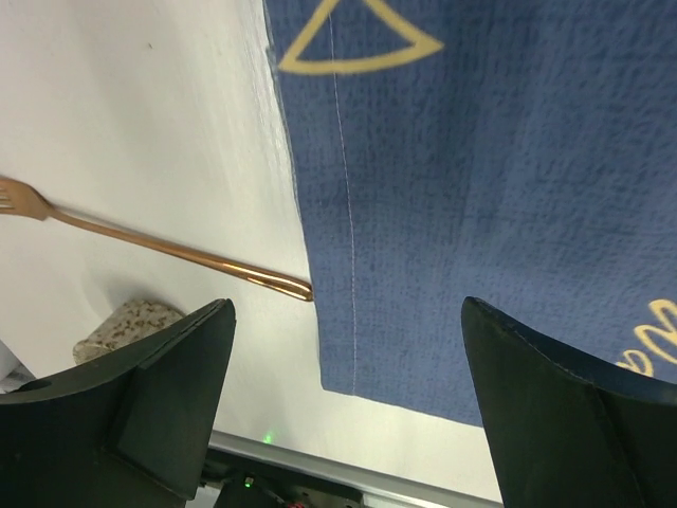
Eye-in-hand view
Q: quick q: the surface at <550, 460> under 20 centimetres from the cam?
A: yes
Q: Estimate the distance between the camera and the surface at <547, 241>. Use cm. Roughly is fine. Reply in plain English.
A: Maybe 15 centimetres.
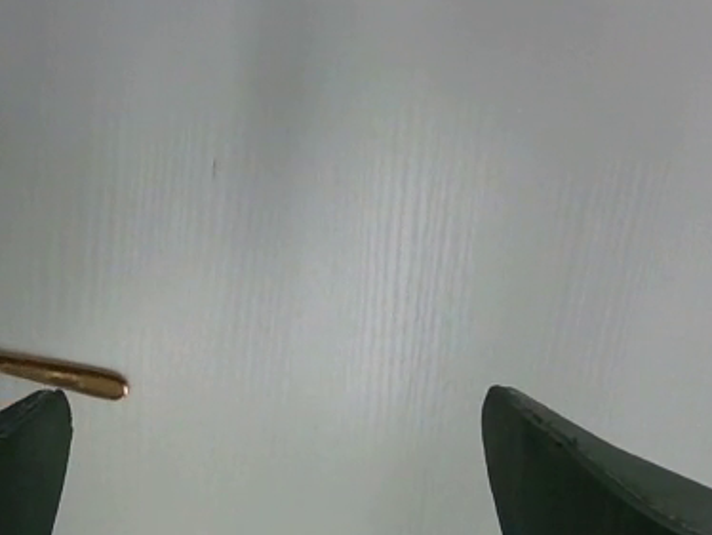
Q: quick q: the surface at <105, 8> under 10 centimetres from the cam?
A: no
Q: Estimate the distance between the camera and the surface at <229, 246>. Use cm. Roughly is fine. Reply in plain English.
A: Maybe 28 centimetres.
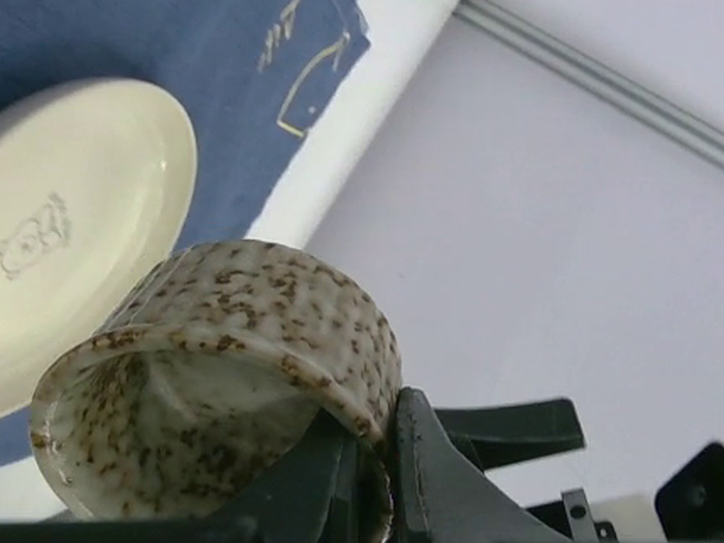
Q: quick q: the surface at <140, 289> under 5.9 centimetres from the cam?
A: no
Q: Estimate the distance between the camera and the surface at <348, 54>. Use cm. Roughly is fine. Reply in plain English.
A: Maybe 59 centimetres.
